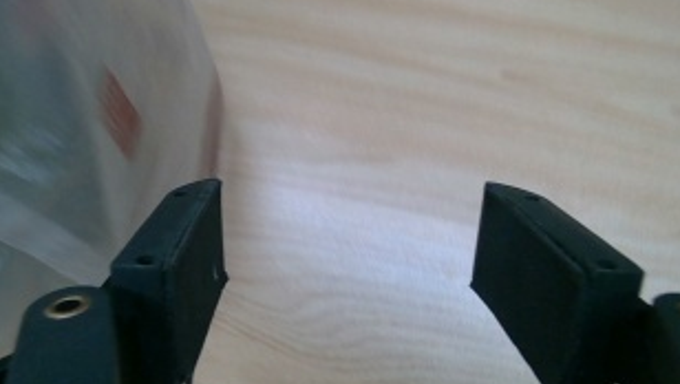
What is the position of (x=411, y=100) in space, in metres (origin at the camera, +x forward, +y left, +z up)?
(0.234, -0.034, 0.044)

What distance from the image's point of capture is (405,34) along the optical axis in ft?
0.830

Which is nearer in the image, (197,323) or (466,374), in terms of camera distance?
(197,323)

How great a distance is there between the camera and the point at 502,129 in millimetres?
224

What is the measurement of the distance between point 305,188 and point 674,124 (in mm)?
166

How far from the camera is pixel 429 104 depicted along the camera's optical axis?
23.2 centimetres

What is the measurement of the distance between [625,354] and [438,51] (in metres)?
0.202

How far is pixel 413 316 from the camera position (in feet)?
0.617

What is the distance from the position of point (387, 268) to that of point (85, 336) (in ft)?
0.488

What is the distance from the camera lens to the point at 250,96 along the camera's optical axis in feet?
0.783

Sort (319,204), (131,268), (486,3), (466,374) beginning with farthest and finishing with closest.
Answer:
(486,3) → (319,204) → (466,374) → (131,268)

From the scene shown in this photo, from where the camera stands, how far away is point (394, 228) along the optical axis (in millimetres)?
204

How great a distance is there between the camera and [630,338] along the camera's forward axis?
0.068 m

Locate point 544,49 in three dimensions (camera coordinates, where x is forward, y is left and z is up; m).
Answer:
(0.244, -0.101, 0.071)

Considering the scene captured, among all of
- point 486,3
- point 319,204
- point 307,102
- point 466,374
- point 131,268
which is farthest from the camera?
point 486,3

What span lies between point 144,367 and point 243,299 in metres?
0.126

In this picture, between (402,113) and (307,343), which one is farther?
(402,113)

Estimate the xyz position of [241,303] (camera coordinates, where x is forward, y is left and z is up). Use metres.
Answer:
(0.193, 0.040, -0.045)

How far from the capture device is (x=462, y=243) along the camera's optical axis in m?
0.200

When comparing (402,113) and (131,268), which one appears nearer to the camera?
(131,268)

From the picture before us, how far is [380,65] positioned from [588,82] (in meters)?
0.098

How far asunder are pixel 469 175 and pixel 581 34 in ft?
0.340

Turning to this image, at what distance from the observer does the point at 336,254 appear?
0.200 metres
